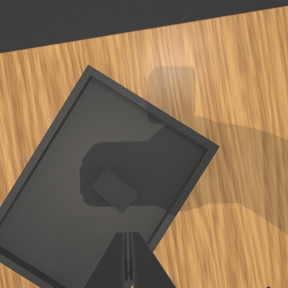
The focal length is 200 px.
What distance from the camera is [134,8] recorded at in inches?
41.81

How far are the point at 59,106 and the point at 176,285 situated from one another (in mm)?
214

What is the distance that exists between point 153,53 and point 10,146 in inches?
6.75

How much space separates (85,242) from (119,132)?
11.3 cm

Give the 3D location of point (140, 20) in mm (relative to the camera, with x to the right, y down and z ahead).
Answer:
(-24, -639, 1065)

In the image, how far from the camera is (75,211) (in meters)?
0.198

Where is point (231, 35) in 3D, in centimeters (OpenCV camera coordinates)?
(8.6, -10.7, 21.2)

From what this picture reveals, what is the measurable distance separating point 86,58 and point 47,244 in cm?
18.9

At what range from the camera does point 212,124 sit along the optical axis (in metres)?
0.211

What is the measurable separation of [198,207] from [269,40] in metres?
0.180

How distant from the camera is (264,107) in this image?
215mm

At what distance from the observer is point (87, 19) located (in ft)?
3.423

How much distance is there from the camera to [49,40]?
102.9cm

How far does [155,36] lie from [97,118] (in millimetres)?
100

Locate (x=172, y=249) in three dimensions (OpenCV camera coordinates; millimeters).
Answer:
(28, 106, 209)

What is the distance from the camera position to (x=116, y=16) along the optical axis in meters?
1.055

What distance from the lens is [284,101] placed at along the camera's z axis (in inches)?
8.51

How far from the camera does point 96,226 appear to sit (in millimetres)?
200
